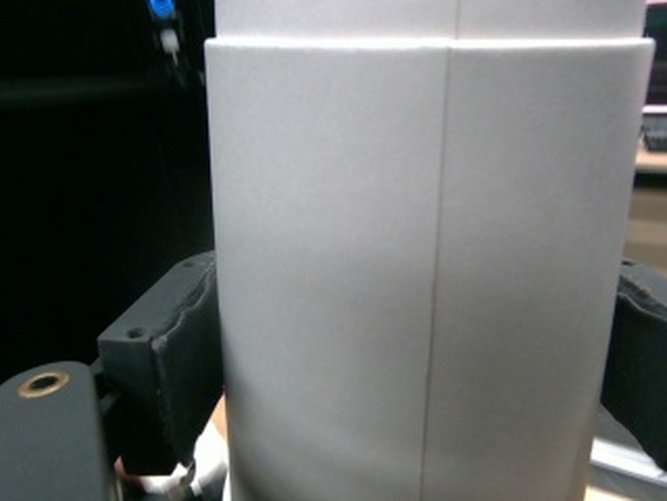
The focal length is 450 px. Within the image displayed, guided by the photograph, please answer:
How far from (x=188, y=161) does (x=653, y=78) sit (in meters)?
1.508

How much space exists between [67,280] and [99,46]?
0.605 metres

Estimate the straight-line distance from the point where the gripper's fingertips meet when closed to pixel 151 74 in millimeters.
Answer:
1382

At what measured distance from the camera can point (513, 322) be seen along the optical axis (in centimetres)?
5.6

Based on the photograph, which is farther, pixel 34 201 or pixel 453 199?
pixel 34 201

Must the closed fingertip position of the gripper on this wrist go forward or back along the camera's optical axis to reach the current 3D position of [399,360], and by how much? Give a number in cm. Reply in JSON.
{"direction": "back", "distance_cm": 5.4}

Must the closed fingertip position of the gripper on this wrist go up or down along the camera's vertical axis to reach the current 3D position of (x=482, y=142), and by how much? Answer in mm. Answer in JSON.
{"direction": "up", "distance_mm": 18}

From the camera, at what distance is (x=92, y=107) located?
3.879 feet

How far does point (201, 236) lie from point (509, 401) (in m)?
1.531

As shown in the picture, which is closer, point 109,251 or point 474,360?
point 474,360

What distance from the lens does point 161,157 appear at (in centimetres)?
139.9

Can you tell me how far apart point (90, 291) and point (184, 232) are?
338 millimetres

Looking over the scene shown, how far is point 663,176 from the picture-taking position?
36.32 inches

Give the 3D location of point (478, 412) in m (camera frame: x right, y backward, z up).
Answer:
(0.019, -0.059, -0.022)

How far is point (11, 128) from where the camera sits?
1.039 m

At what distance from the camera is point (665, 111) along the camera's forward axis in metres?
1.417

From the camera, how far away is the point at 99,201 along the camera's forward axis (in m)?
1.258

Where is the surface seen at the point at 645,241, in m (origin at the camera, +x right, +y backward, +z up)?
(0.936, -1.291, 0.028)

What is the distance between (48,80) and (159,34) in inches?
13.09

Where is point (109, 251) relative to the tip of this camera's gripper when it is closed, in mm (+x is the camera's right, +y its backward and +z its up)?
(-641, -1198, 3)

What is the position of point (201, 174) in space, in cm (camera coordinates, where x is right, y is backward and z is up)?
(-40.7, -143.3, 23.5)

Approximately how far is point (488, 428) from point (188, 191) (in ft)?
4.882

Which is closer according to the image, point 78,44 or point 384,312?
point 384,312

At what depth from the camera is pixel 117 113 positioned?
124.9 centimetres

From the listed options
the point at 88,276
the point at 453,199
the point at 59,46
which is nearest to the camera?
the point at 453,199

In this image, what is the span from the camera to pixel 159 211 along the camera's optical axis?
142.7 centimetres

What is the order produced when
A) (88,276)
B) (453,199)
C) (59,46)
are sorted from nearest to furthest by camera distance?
(453,199)
(59,46)
(88,276)
